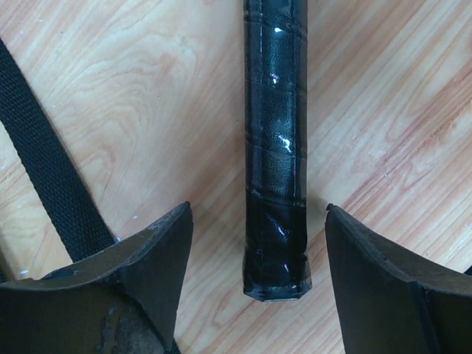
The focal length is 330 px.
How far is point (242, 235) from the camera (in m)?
0.155
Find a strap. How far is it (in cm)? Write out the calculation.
Pixel: (82, 229)
Opposite edges: (3, 126), (40, 105)
Size in the image = √((40 - 3)² + (126 - 105)²) = 43 px
True size ≈ 1.9 cm
Distance from the camera = focal length × true size / size in the image = 330 × 1.9 / 43 = 14.6 cm
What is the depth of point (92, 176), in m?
0.149
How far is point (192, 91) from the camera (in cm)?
14.5
